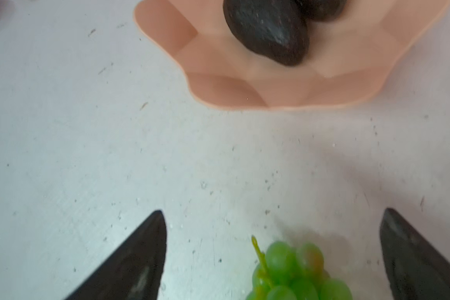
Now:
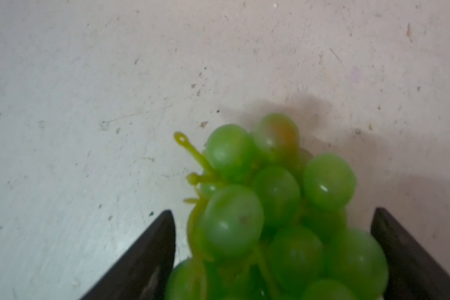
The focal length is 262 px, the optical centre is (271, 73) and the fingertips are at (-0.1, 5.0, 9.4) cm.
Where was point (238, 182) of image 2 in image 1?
[283, 284]
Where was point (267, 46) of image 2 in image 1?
[321, 173]
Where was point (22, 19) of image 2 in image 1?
[168, 88]
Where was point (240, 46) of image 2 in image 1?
[303, 166]
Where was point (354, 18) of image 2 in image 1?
[385, 176]
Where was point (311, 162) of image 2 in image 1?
[327, 282]
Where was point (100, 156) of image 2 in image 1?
[197, 206]
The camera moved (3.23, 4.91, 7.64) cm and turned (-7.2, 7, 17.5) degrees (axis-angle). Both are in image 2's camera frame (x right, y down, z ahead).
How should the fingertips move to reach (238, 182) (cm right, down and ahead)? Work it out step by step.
Match in image 1: (283, 284)
Lens distortion: small
With the camera's turn undone = (283, 284) rotated by (7.2, -7, -17.5) degrees = (304, 226)
Shift in x = 304 - 238 = 66 px
Pixels from centre = 304 - 271 = 33 px
Depth = (focal length · move right - pixels from centre · move ahead) / shift = (262 · 3.23 - 33 · 7.64) / 66 = (846.26 - 252.12) / 66 = 594.14 / 66 = 9.0 cm
Right of the camera ≈ -1.1 cm
Down from the camera ≈ 3.5 cm
From the fingertips = (right, down, depth) - fingertips = (-1.1, 3.5, 9.0) - (-0.1, 5.0, 9.4) = (-1.0, -1.5, -0.4) cm
If I closed now, would that point be between the fingertips? maybe
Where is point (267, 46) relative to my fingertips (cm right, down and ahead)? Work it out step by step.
Match in image 1: (321, 173)
Lens distortion: small, but non-square pixels can throw off triangulation
Depth by eye ≈ 14.0 cm
Right of the camera = (x - centre x) · depth / focal length = (267 - 271) · 14.0 / 262 = -0.2 cm
Down from the camera = (y - centre y) · depth / focal length = (46 - 73) · 14.0 / 262 = -1.4 cm
From the fingertips = (right, down, depth) - fingertips = (-0.2, -1.4, 14.0) - (-0.1, 5.0, 9.4) = (-0.1, -6.4, 4.6) cm
If I closed now, would that point be between the fingertips? no
